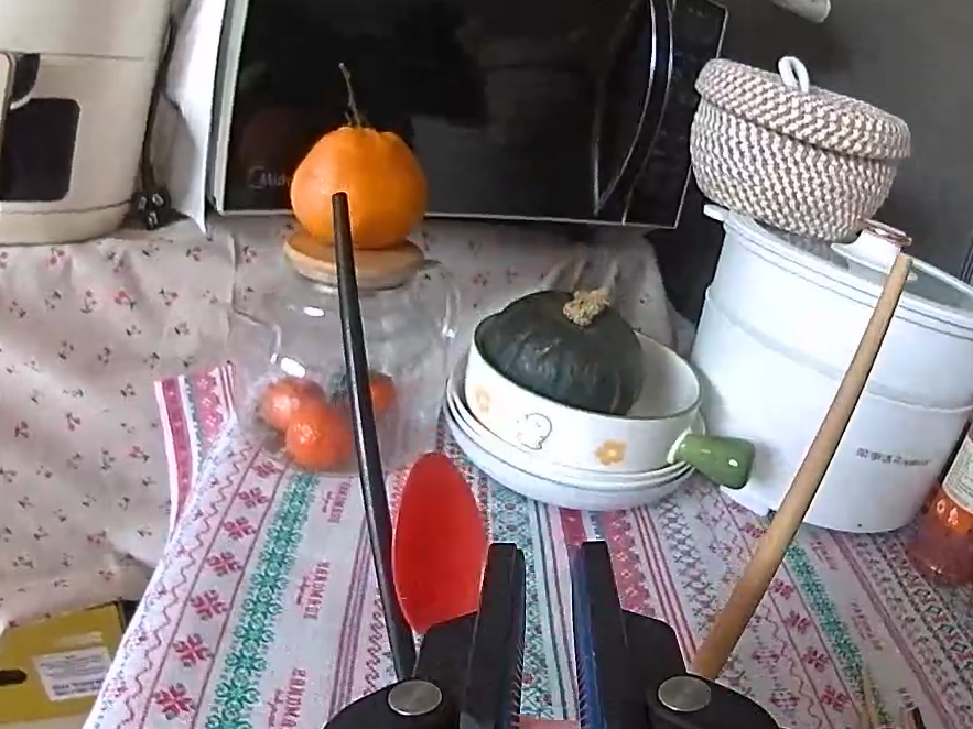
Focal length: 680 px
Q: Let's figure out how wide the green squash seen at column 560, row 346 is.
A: roughly 10.0 cm
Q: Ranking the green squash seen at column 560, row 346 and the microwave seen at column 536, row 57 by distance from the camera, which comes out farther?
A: Probably the microwave.
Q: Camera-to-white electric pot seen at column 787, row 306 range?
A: About 40.6 cm.
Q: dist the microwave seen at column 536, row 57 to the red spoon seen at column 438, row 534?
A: Straight line: 47.6 cm.
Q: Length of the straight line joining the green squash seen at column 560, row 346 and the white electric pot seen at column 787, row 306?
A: About 14.6 cm, straight-line.
